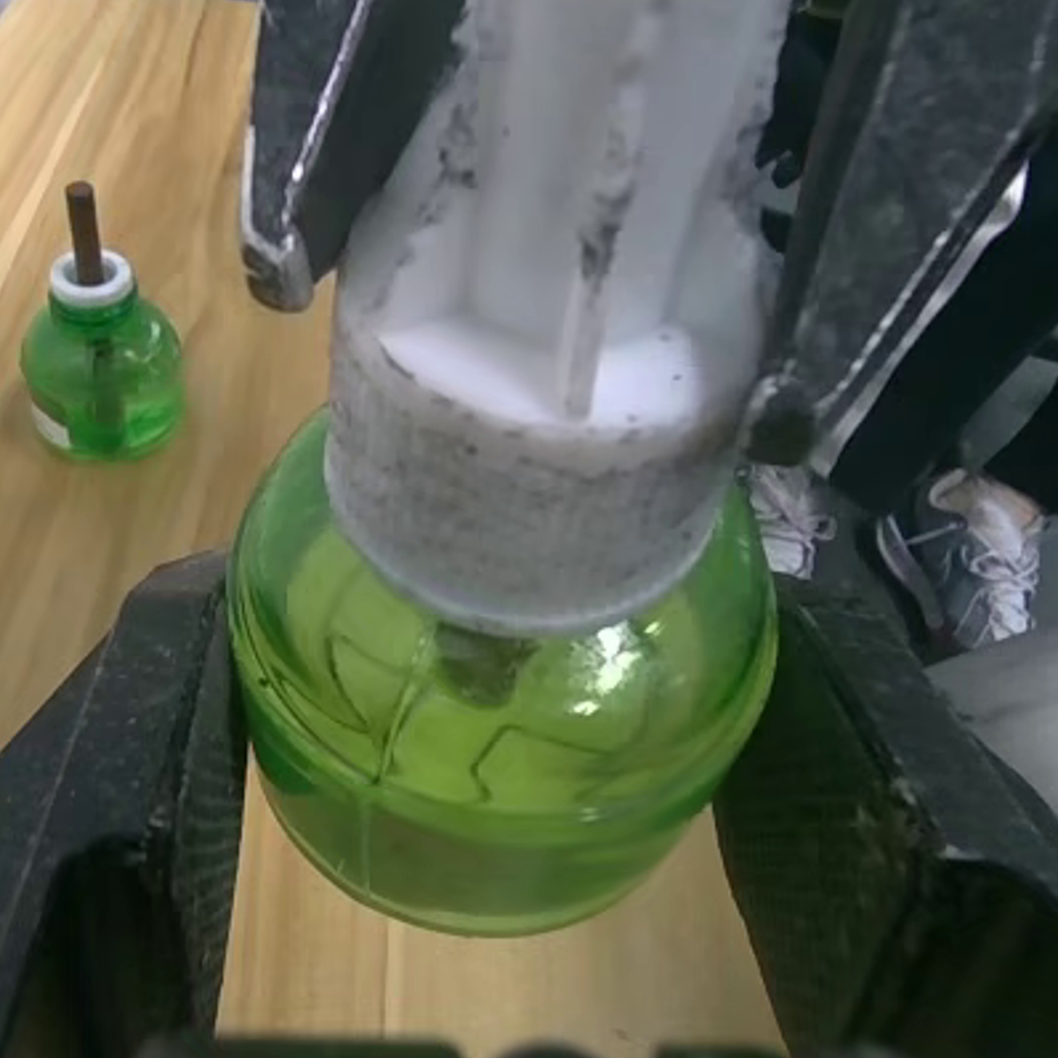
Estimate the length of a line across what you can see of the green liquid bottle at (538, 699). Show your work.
Actual size ≈ 3.8 cm
Edge pixels: (233, 641), (745, 739)
Apparent size = √((745 - 233)² + (739 - 641)²) = 521 px
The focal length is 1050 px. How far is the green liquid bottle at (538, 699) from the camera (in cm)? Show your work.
Distance = focal length · actual size / apparent size = 1050 · 3.8 / 521 = 7.7 cm
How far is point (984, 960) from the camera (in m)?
0.062
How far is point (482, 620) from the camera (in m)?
0.066
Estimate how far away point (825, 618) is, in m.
0.080
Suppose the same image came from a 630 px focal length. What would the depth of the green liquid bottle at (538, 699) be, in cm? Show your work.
Distance = focal length · actual size / apparent size = 630 · 3.8 / 521 = 4.6 cm
